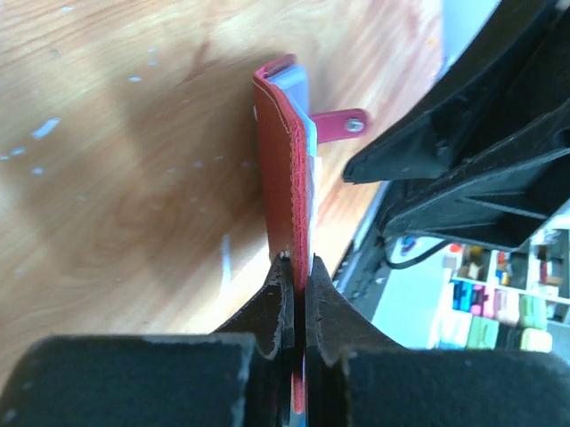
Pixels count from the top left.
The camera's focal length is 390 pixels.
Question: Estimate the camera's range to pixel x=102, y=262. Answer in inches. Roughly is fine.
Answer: 6 inches.

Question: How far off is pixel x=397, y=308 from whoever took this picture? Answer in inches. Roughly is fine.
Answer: 21 inches.

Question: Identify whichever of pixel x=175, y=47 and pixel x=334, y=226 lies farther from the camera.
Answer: Pixel x=334, y=226.

